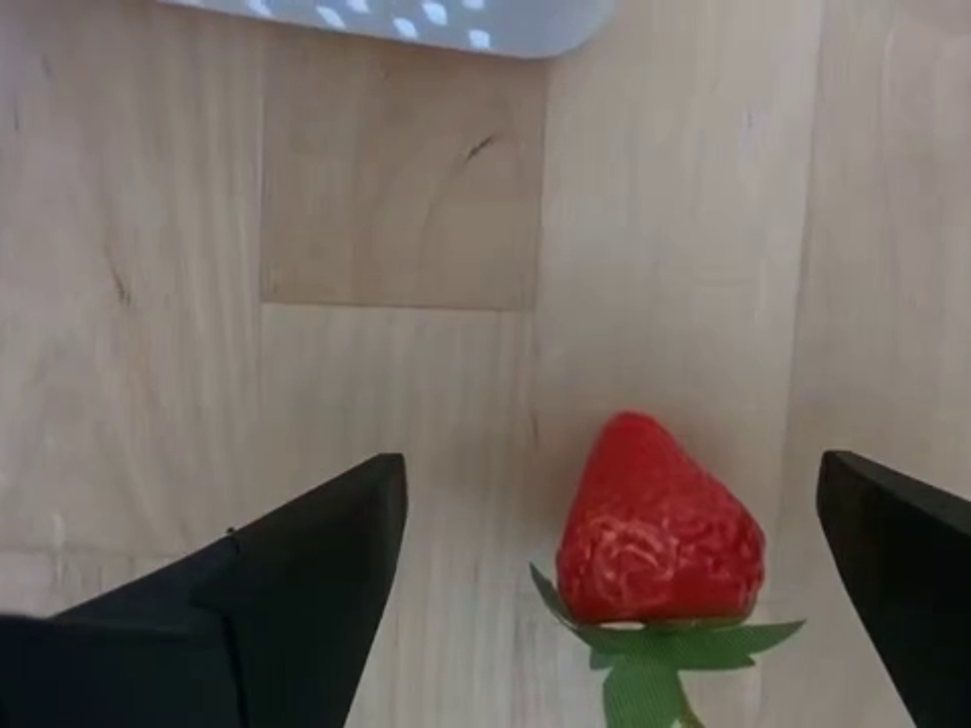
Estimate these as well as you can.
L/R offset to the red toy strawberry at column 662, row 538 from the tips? The off-center distance of the red toy strawberry at column 662, row 538 from the gripper centerline is 0.6 cm to the right.
